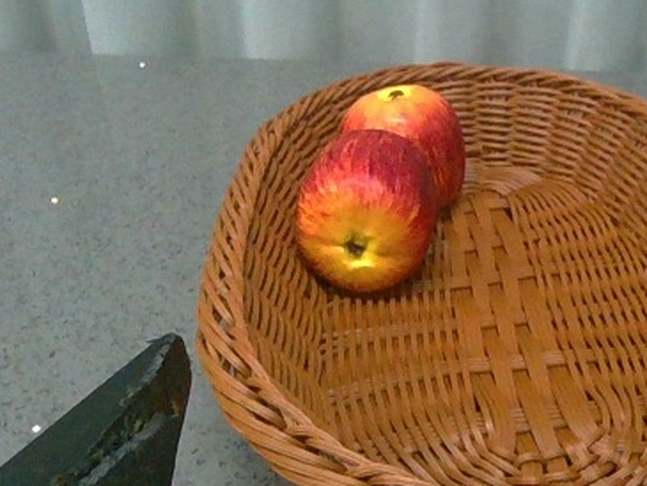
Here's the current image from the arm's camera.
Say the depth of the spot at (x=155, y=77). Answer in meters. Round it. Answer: About 0.63 meters
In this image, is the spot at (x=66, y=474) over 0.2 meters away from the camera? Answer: No
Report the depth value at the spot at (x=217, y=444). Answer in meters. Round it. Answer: About 0.28 meters
